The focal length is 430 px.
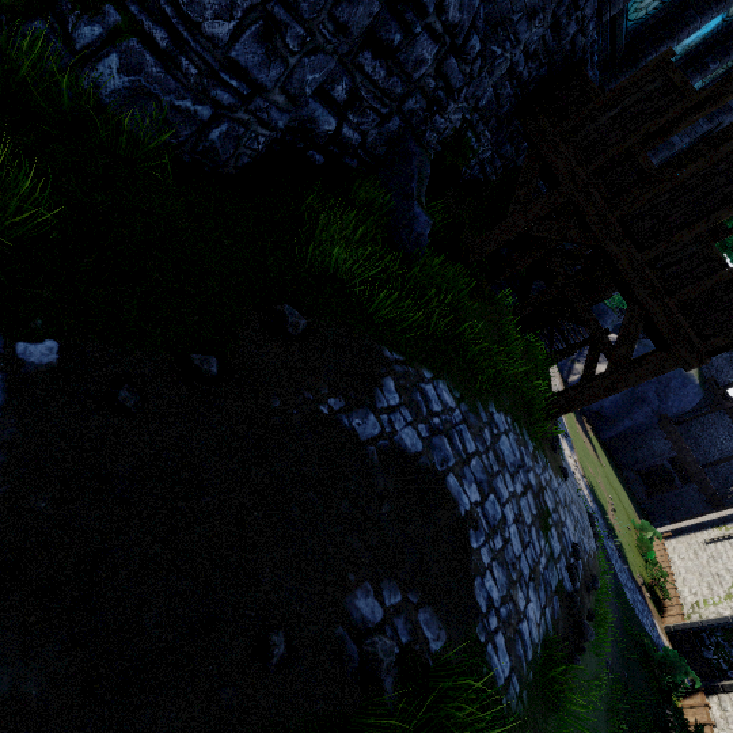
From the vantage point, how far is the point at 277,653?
283 centimetres

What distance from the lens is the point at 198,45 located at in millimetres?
3871

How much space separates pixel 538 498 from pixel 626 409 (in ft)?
135

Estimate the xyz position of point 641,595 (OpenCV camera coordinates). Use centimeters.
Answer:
(1456, 1204, 2425)

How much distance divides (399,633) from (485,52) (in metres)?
7.99

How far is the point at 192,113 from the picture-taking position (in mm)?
4185

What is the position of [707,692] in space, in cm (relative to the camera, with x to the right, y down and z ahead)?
(1440, 1371, 1963)

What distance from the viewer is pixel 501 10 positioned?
20.9 feet

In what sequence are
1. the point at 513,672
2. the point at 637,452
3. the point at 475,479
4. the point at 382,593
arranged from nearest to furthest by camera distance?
1. the point at 382,593
2. the point at 513,672
3. the point at 475,479
4. the point at 637,452

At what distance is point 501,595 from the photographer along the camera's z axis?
4.79 metres

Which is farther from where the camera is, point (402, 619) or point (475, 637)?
point (475, 637)

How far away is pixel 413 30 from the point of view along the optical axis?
531 cm

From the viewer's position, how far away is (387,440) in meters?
4.55

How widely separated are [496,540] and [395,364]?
232cm

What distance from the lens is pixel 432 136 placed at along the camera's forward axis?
7511 mm

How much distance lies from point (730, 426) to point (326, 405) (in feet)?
180

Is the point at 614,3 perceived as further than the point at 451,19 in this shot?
Yes

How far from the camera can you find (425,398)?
5.26 metres

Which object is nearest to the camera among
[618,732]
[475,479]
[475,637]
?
[475,637]

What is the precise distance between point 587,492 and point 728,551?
12068mm

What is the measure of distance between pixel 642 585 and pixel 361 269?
1135 inches

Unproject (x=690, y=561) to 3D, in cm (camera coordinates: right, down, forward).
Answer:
(2153, 1285, 3041)

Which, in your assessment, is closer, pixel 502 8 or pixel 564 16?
pixel 502 8
